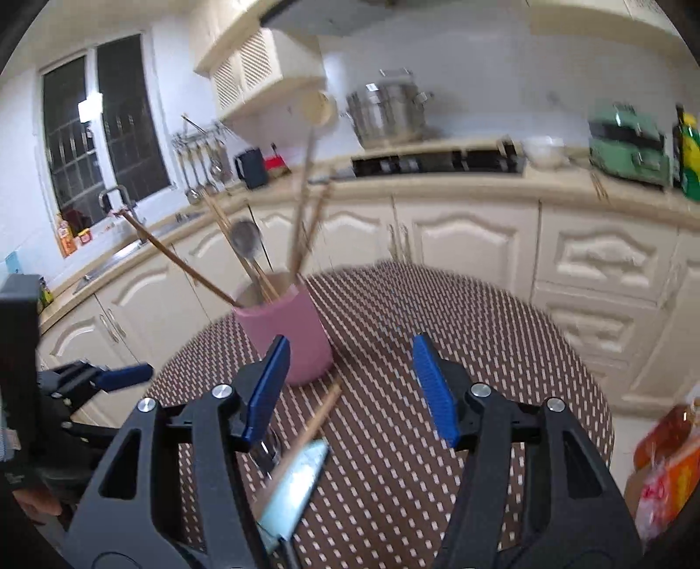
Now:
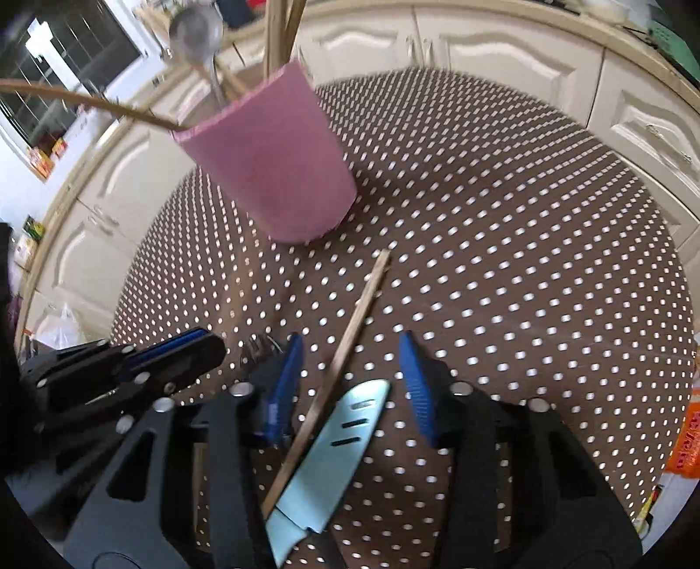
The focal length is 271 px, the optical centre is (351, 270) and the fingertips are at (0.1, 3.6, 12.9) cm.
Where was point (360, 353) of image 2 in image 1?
[321, 435]
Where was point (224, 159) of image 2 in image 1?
[260, 331]
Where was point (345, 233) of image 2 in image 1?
[323, 382]
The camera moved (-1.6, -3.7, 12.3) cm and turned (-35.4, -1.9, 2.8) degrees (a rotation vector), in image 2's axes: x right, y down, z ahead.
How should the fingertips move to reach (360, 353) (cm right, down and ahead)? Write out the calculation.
Same point in image 1: (321, 435)
Lens distortion: too large to triangulate
Estimated depth ≈ 14.1 cm
Right of the camera ≈ 0.5 cm
Down from the camera ≈ 4.5 cm
Offset = (right, down, depth) - fingertips = (0.5, 4.5, 14.1) - (0.1, 3.6, 12.9) = (0.4, 0.9, 1.2) cm
Is that point where the fingertips would close? maybe
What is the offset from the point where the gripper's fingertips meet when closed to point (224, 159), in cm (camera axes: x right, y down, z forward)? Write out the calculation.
Same point in image 1: (260, 331)
Lens distortion: too large to triangulate
Estimated depth ≈ 11.3 cm
Right of the camera ≈ -6.2 cm
Down from the camera ≈ -5.4 cm
Offset = (right, down, depth) - fingertips = (-6.2, -5.4, 11.3) - (0.1, 3.6, 12.9) = (-6.3, -9.0, -1.6) cm
Is that point where the fingertips would close? no
